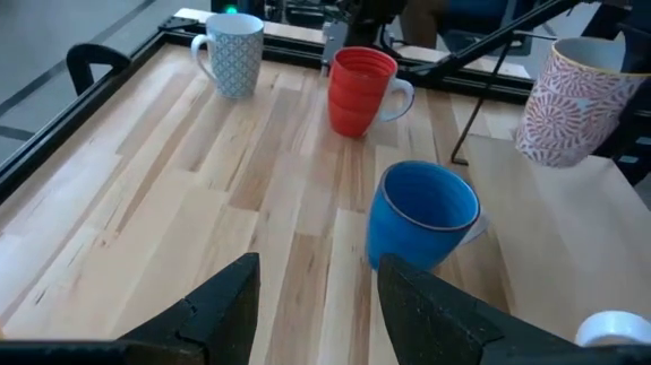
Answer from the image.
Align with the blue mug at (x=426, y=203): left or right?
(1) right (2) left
1

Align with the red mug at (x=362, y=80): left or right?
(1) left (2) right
2

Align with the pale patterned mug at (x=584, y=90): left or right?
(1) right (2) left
1

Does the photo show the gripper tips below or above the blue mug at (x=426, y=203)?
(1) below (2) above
1

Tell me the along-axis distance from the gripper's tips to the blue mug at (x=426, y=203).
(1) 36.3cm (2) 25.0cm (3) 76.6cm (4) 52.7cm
2

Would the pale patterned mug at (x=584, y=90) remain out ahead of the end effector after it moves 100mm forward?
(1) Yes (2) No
1

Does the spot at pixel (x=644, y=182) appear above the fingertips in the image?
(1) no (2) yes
2

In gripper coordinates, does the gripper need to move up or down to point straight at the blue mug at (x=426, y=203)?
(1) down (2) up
1

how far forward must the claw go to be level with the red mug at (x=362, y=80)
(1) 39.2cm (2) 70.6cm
1

